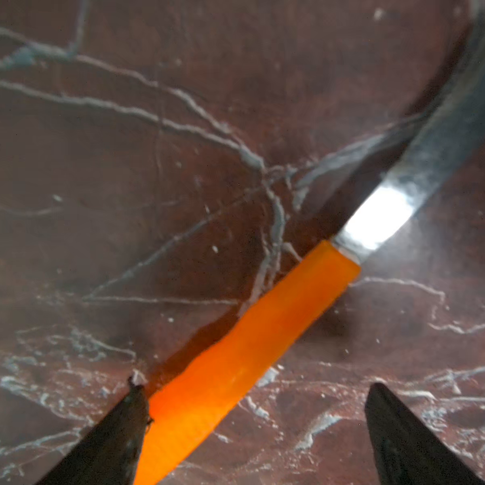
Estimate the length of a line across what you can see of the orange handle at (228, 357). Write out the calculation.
True size ~ 1.7 cm
Edges: (215, 343), (254, 383)
Size in the image = sqrt((254 - 215)**2 + (383 - 343)**2) = 56 px
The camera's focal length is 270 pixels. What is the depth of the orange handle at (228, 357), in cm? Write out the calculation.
Distance from the camera = focal length * true size / size in the image = 270 * 1.7 / 56 = 8.2 cm
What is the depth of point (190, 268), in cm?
8.6
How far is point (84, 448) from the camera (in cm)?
6.7
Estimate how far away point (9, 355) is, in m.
0.102
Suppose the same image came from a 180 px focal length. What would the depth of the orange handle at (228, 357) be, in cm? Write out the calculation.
Distance from the camera = focal length * true size / size in the image = 180 * 1.7 / 56 = 5.5 cm
